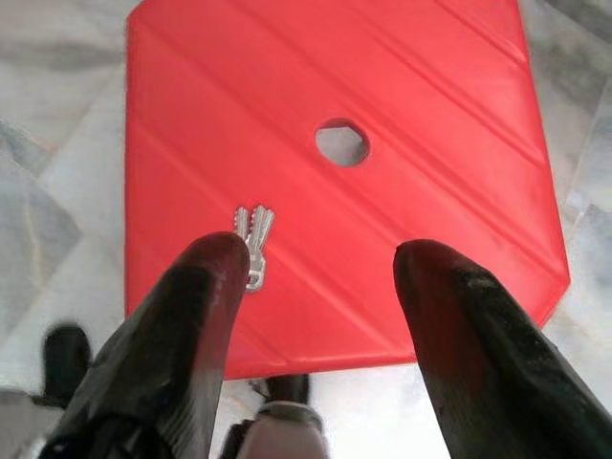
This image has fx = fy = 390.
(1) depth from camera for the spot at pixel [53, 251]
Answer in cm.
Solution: Approximately 63.6 centimeters.
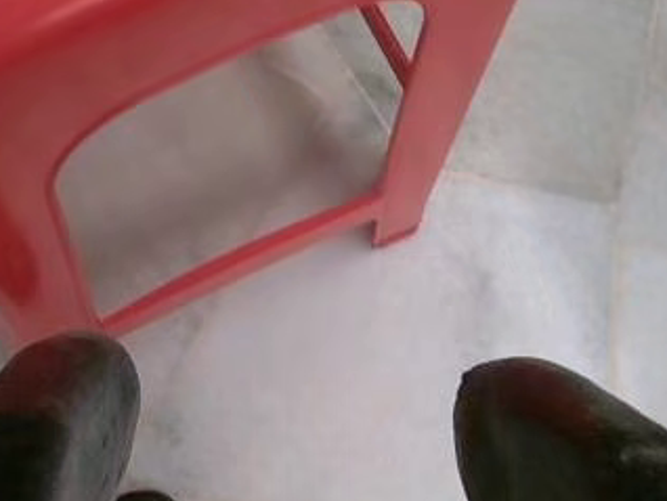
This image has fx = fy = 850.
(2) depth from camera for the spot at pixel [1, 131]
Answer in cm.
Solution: Approximately 26.8 centimeters.
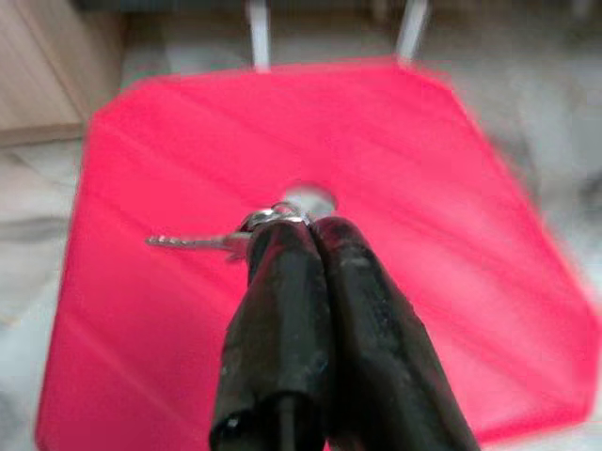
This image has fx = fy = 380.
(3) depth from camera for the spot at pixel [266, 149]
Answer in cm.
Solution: Approximately 22.8 centimeters.
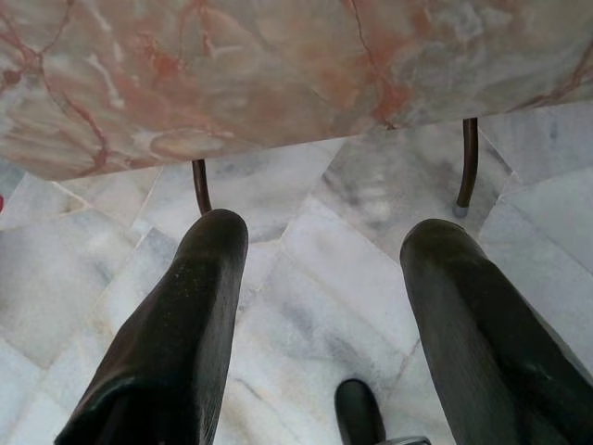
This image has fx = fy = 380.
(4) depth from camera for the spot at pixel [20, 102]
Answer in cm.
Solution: Approximately 39.5 centimeters.
